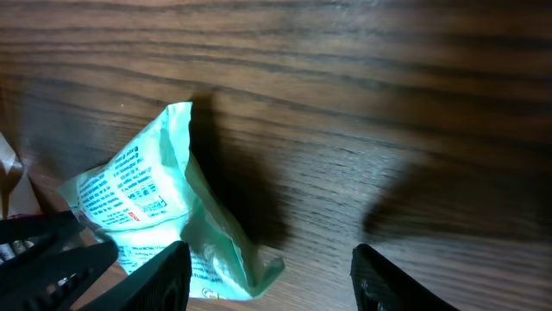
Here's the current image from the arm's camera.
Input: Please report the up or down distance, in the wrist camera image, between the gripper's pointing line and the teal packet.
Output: Estimate: 1.3 centimetres up.
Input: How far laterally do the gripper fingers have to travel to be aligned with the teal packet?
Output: For the teal packet: 4.9 centimetres to the left.
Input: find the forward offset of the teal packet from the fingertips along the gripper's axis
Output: Something like 1.5 centimetres.
